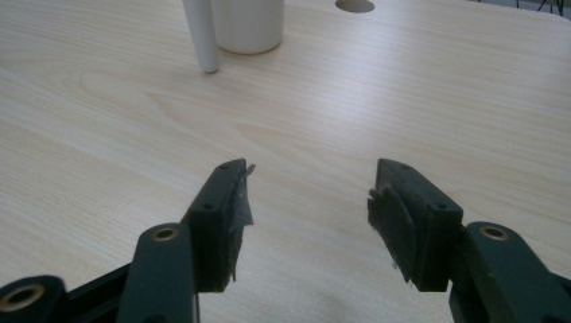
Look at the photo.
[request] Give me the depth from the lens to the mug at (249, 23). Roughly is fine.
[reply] approx. 25 centimetres
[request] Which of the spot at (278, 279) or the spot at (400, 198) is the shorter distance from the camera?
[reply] the spot at (400, 198)
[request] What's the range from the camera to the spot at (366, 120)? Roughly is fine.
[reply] approx. 22 centimetres
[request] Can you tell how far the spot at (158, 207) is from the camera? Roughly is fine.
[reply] approx. 17 centimetres
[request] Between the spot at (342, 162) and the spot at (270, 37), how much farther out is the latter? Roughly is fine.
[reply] approx. 8 centimetres
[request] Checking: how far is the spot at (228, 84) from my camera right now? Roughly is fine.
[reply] approx. 25 centimetres
